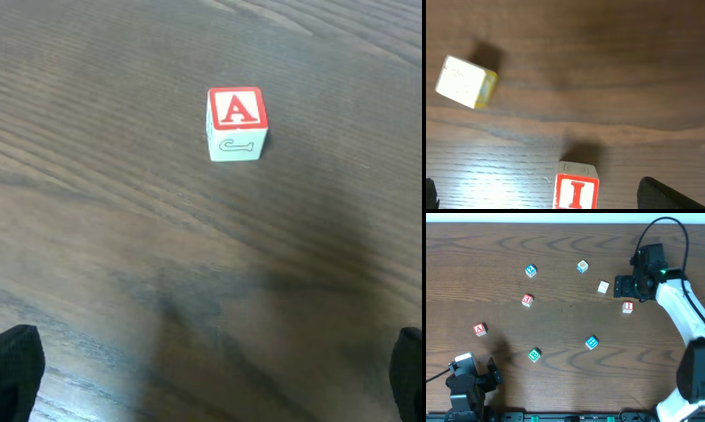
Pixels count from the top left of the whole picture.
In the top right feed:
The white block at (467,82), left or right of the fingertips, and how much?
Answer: Left 4.8 centimetres.
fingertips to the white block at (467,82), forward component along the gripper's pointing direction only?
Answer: 8.5 centimetres.
